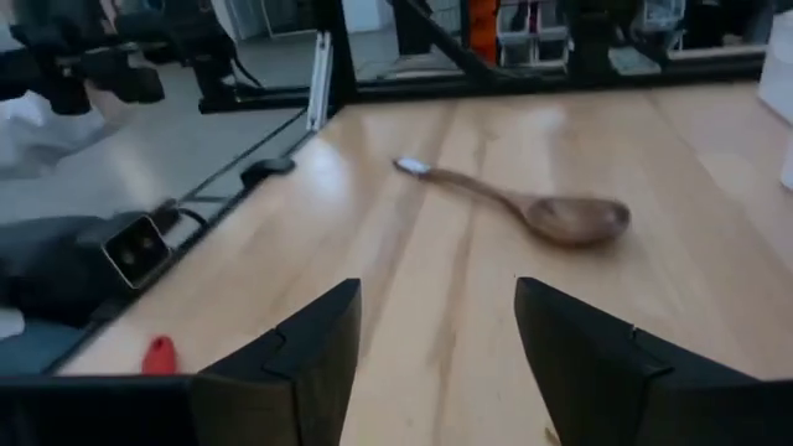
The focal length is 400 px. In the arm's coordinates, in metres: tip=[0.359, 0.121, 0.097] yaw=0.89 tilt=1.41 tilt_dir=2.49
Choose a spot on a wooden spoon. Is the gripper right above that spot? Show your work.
Wooden spoon: pixel (574, 221)
Spot straight below the gripper: below the image
Offset right in the image ≈ 0.098 m
Offset up in the image ≈ 0.154 m
Image right, in the arm's axes = (cos(yaw), sin(yaw)) = (cos(0.89), sin(0.89)) = (0.629, 0.777)
Image up, in the arm's axes = (-sin(yaw), cos(yaw)) = (-0.777, 0.629)
Move = offset right × image right + offset up × image up = 0.098 × (0.629, 0.777) + 0.154 × (-0.777, 0.629) = (-0.058, 0.173) m
New position = tip + move = (0.359, 0.121) + (-0.058, 0.173) = (0.301, 0.294) m
Length of the move = √((-0.058)² + 0.173²) = 0.182 m
Lined up (within 0.02 m)? 0.182 ≥ 0.02, so no
